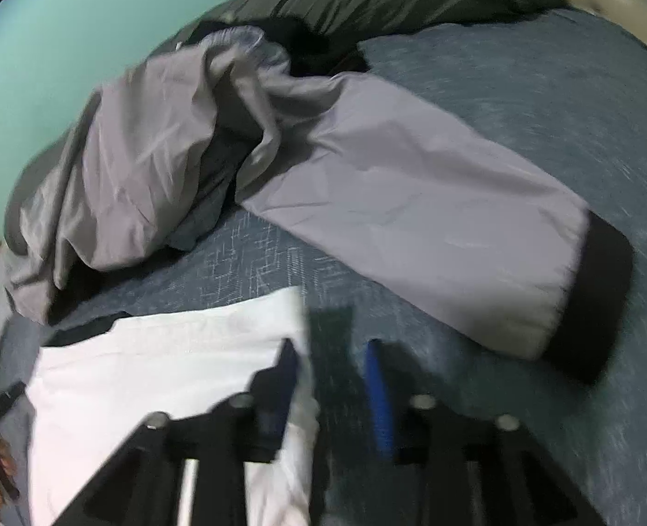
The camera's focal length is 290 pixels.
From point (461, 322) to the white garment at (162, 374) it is 17.4 centimetres.
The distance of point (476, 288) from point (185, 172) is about 20.6 centimetres.
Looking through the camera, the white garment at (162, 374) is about 15.1 centimetres away.
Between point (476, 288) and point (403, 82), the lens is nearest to point (476, 288).
